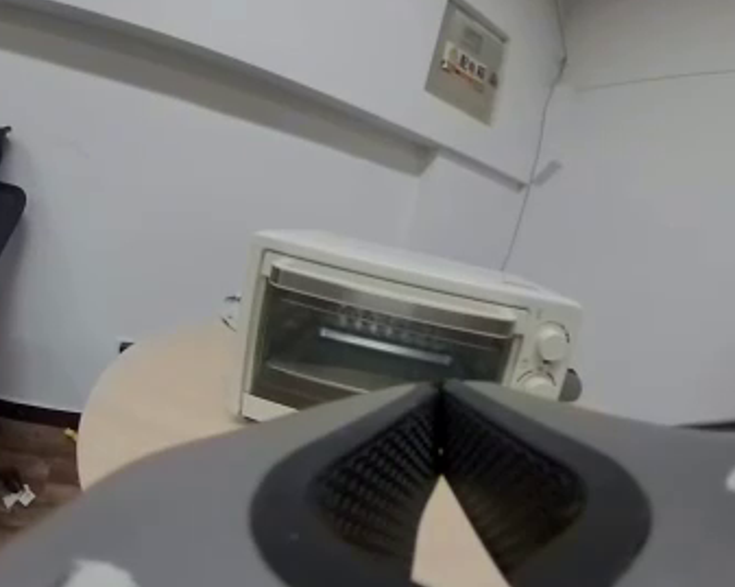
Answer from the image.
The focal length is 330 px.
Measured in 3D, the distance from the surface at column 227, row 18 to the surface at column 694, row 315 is 2020 millimeters.
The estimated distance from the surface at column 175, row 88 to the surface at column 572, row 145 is 1844 millimeters.
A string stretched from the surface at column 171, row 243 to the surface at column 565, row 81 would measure 2156 millimeters.
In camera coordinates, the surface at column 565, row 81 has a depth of 1446 millimeters.
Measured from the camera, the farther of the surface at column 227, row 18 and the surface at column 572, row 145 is the surface at column 572, row 145.
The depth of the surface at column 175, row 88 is 916 millimeters.
